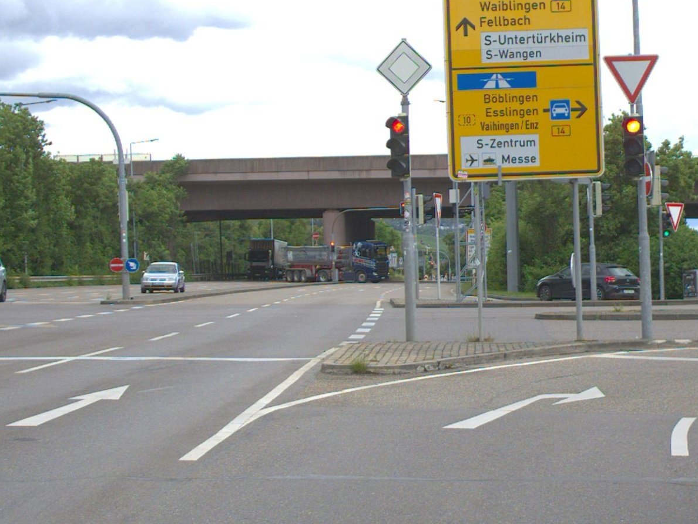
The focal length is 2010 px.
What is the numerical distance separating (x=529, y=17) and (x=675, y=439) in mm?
14887

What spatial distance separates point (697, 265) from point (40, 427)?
57.6 m

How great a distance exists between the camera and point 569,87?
1151 inches

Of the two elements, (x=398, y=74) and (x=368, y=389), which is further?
(x=398, y=74)

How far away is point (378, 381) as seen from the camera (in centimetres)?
2186

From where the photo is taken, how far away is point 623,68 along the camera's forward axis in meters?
29.6

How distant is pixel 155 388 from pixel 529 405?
4.39 metres

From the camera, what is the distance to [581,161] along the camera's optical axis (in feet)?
95.6

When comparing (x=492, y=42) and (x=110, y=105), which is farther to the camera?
(x=110, y=105)

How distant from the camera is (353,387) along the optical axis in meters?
20.9

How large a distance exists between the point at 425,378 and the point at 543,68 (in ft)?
27.5

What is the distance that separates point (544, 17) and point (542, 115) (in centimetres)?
143

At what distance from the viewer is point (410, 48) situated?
96.3ft

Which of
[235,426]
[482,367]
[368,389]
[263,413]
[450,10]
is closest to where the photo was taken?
[235,426]

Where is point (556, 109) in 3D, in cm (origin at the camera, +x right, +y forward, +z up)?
(301, 2919, 220)

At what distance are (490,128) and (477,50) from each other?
1.14m

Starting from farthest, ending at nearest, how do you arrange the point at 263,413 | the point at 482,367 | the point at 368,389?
the point at 482,367 > the point at 368,389 > the point at 263,413

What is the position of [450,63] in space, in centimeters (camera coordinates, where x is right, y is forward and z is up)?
(148, 2932, 288)

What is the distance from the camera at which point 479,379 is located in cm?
2240

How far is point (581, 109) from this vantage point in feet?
95.7

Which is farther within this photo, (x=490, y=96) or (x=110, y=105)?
(x=110, y=105)

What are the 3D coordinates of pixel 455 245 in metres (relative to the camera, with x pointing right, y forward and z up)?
(3.28, 62.00, 0.50)

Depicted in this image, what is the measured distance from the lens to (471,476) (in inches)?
493
